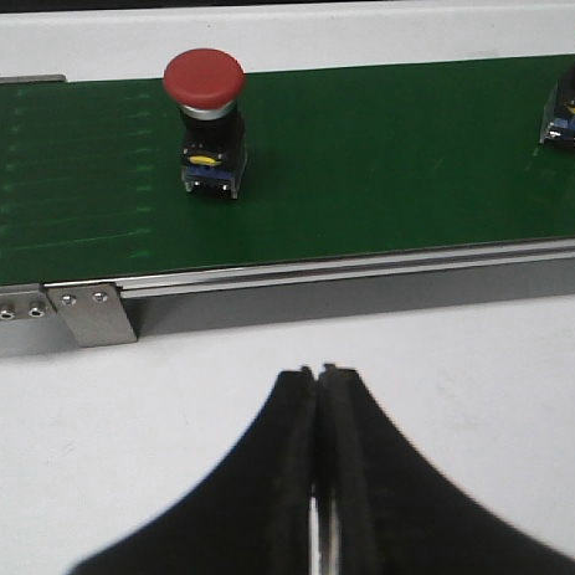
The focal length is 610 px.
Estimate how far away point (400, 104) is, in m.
0.389
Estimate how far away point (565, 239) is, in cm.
33.8
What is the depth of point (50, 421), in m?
0.344
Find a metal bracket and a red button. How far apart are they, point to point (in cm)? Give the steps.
Metal bracket: at (90, 309), depth ≈ 33.0 cm
Red button: at (204, 80), depth ≈ 28.4 cm
Offset in the image plane ≈ 13.0 cm
Depth offset = 33.0 - 28.4 = 4.6 cm
Distance = √(offset in the image plane² + depth offset²) = √(13.0² + 4.6²) = 13.8 cm
